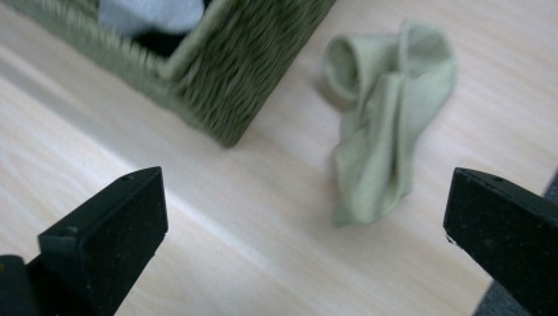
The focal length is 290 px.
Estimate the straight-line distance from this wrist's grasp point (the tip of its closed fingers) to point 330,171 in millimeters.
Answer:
98

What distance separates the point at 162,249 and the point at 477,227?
7.62 inches

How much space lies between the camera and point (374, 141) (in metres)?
0.169

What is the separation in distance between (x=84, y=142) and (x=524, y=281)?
0.262 m

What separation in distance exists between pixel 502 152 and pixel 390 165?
0.327ft

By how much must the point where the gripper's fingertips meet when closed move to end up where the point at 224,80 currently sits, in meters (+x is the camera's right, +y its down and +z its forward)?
(-0.034, -0.043, 0.022)

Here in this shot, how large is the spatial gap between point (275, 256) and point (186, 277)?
2.59 inches

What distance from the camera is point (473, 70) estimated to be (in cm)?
20.9

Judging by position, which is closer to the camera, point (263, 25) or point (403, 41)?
point (263, 25)

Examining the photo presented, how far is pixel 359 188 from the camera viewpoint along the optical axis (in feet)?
0.539

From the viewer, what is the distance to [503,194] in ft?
0.235

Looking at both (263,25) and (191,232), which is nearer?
(263,25)

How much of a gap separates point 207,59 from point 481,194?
0.330ft

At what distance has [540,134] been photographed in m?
0.201

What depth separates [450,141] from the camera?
0.669 feet

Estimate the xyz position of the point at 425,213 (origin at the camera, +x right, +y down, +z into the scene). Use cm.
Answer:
(10.3, 3.9, 19.9)

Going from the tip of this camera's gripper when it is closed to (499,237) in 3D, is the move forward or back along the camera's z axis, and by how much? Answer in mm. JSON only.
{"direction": "back", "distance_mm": 40}

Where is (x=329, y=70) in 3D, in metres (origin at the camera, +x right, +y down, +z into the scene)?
(0.035, -0.059, 0.195)

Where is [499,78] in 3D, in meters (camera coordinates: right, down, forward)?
(0.161, -0.058, 0.207)

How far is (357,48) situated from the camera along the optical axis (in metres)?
0.170

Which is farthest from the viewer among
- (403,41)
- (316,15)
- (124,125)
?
(124,125)

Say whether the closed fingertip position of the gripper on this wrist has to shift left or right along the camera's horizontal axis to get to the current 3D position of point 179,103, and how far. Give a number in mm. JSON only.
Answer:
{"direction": "left", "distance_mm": 49}

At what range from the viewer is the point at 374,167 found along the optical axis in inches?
6.46

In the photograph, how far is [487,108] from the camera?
0.673ft

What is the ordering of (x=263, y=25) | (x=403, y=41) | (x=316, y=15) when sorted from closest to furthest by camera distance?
(x=263, y=25)
(x=403, y=41)
(x=316, y=15)

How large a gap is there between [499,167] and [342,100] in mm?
119
